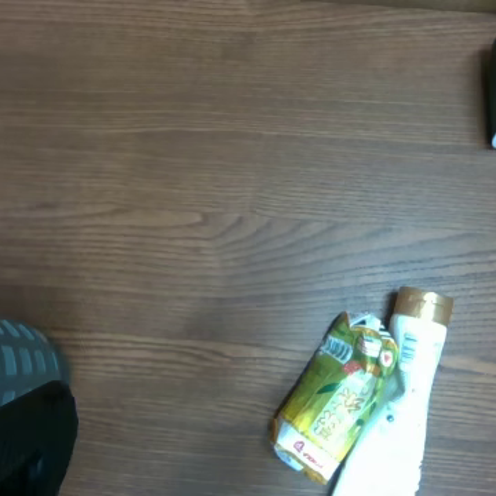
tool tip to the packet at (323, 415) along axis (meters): 0.194
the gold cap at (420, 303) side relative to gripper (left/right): right
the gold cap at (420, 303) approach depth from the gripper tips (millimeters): 248
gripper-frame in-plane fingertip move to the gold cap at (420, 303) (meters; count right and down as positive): (0.099, 0.135)
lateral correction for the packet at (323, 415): right
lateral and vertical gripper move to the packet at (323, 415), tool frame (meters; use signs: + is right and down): (0.016, 0.206)
